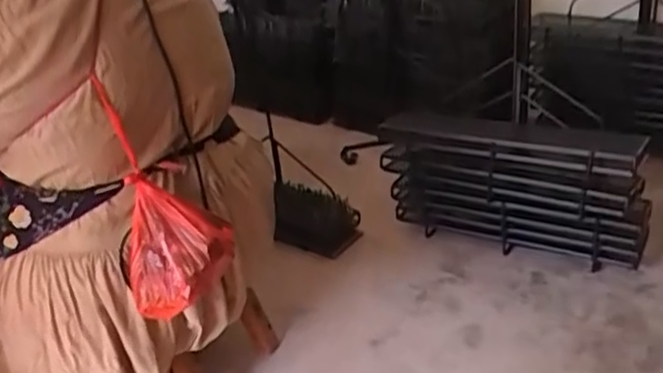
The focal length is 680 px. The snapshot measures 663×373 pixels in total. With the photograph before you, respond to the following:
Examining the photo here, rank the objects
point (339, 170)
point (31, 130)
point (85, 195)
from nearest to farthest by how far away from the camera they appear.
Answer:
point (31, 130) → point (85, 195) → point (339, 170)

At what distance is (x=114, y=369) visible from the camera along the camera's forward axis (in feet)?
3.675

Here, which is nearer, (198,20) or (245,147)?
(198,20)

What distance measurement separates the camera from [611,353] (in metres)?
1.452

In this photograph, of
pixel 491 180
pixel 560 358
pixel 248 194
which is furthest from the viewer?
pixel 491 180

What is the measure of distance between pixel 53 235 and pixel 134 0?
1.263 ft

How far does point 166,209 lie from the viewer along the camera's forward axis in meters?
1.024

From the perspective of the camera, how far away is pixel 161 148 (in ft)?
3.644

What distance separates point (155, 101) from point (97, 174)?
148mm

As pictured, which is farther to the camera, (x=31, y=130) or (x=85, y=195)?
(x=85, y=195)

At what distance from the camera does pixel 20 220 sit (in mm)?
1086

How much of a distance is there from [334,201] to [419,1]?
709 millimetres

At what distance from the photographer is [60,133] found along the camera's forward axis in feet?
3.252

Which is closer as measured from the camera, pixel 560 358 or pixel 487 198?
pixel 560 358

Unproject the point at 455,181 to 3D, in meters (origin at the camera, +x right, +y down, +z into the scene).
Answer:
(0.309, -0.014, 1.693)

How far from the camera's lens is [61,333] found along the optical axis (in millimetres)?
1118

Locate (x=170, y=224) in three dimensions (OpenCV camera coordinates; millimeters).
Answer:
(-243, 57, 1023)

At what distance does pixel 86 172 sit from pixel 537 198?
101.0 cm

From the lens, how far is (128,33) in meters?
1.009

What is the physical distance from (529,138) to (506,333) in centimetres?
43.4

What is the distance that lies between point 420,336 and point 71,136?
0.876 metres

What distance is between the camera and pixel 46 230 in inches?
41.97

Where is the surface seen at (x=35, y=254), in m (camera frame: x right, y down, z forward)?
(-0.472, 0.108, 1.080)
